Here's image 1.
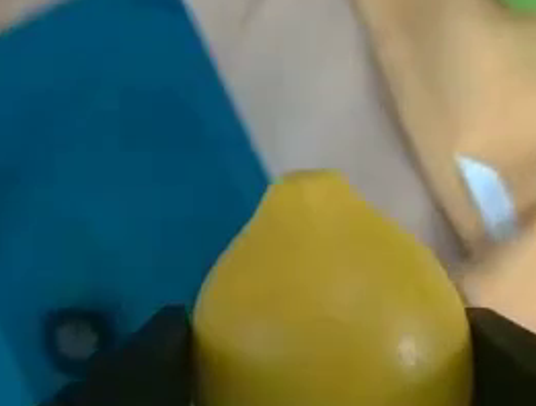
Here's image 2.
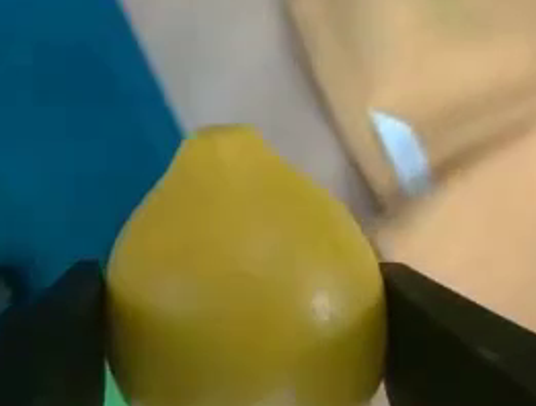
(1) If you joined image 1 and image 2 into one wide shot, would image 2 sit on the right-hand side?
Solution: yes
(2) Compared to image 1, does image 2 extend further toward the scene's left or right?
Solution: right
